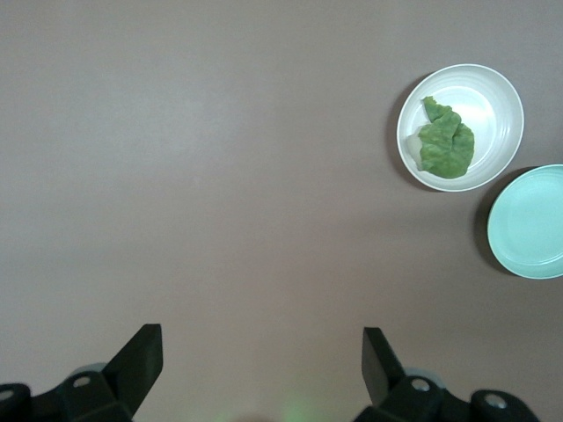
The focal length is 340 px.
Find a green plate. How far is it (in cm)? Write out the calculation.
Pixel: (532, 224)
Edges: (524, 172), (524, 277)
Apparent size = 277 - 172 = 105 px
Real size ~ 18.6 cm
Distance = focal length * real size / apparent size = 340 * 18.6 / 105 = 60.2 cm
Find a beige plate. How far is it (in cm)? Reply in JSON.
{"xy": [506, 97], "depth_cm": 53.7}
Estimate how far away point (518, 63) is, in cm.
53.8
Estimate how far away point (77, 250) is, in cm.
62.6
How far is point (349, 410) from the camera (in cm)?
68.2
